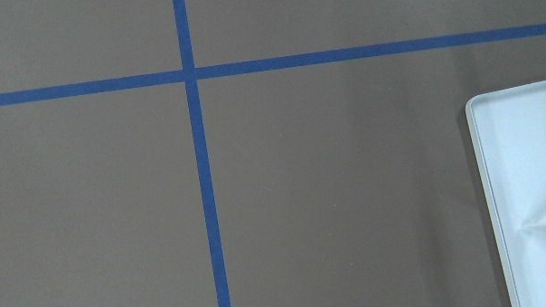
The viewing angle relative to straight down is 8 deg.
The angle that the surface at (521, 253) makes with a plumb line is 90 deg.
